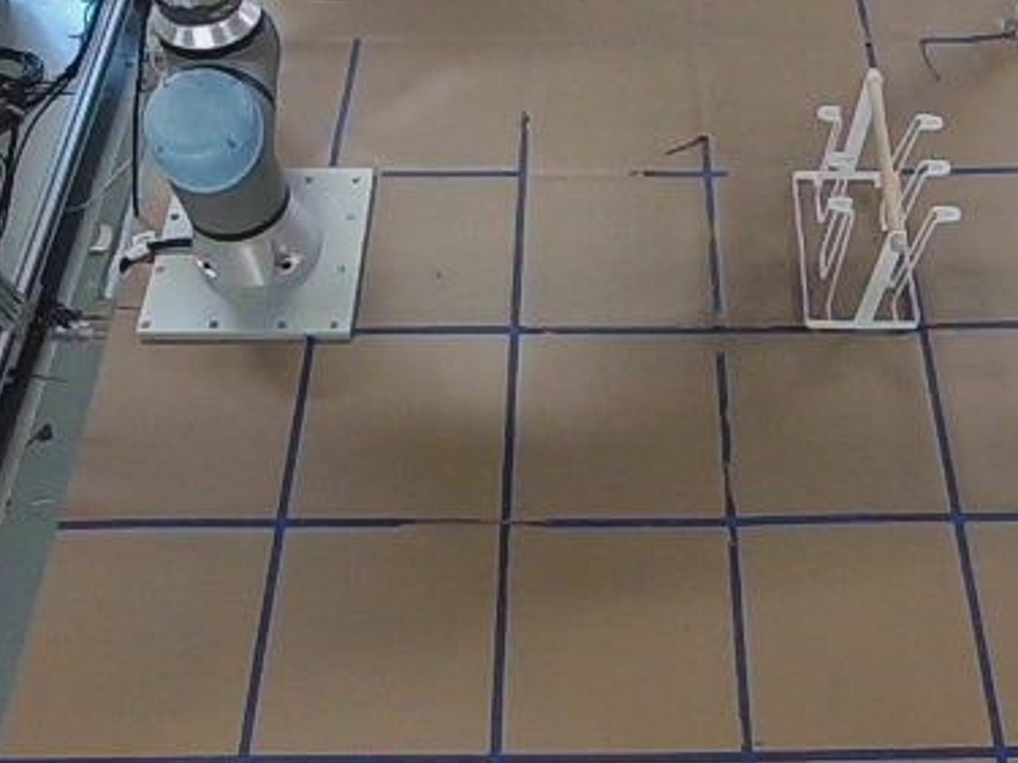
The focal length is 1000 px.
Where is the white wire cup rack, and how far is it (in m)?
(859, 245), 1.225 m
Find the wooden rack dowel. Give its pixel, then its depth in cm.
(897, 243), 102.9 cm
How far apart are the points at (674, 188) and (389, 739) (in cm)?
73.4
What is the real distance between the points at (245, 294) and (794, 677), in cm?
75.5
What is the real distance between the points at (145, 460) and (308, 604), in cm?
25.7
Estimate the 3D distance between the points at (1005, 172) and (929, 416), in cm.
38.7
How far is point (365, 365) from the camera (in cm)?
115.8
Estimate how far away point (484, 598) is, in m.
1.022
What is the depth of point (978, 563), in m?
1.033
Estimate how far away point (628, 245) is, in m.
1.241
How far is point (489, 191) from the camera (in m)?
1.286
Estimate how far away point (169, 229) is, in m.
1.241
